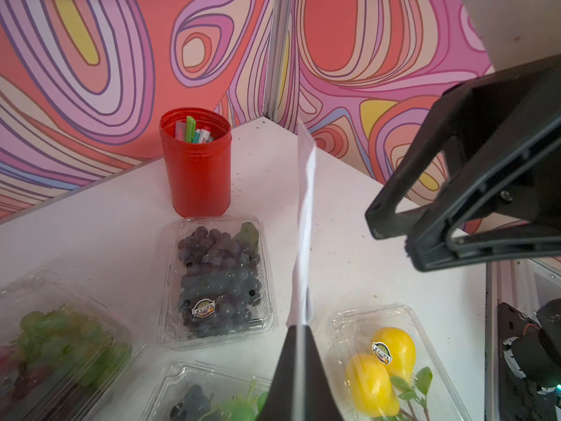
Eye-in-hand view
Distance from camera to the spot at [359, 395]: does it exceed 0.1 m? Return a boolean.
True
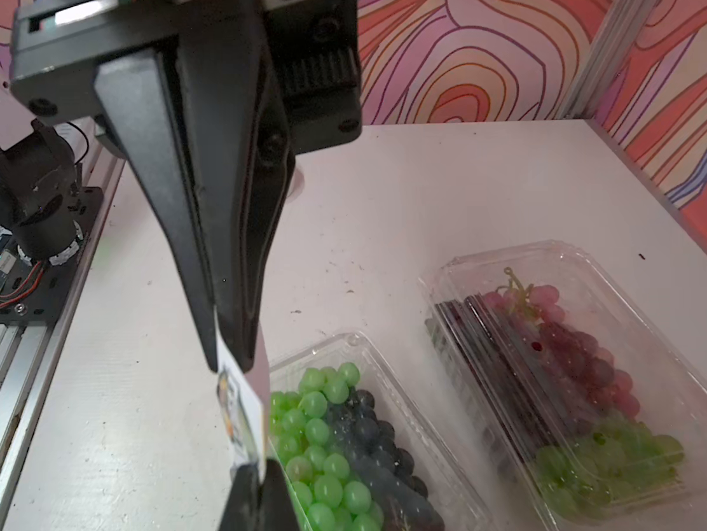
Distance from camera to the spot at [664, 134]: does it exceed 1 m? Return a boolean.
False
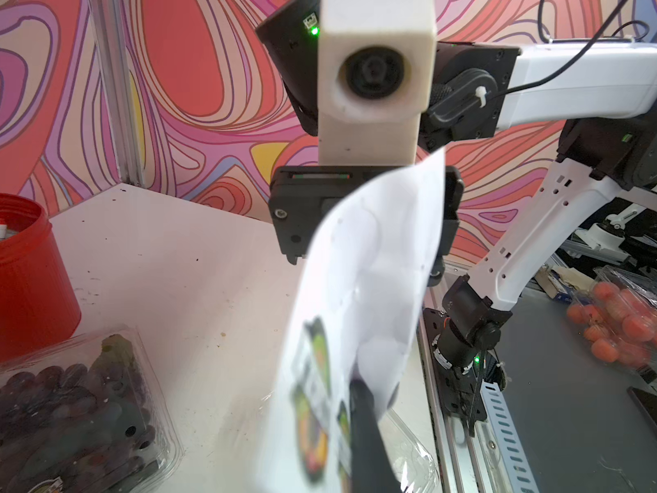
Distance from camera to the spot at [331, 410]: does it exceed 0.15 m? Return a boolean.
False
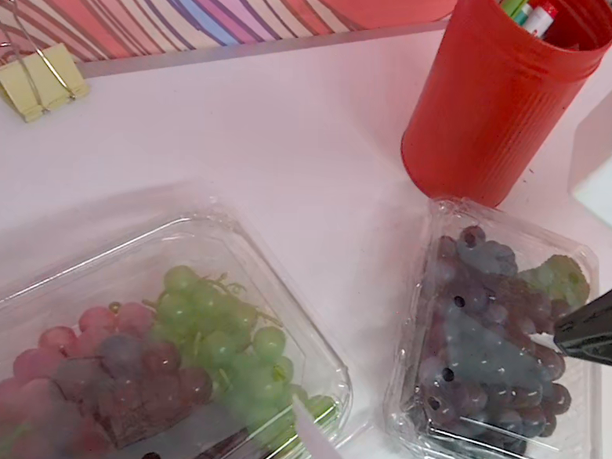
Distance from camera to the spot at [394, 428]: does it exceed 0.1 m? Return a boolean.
True
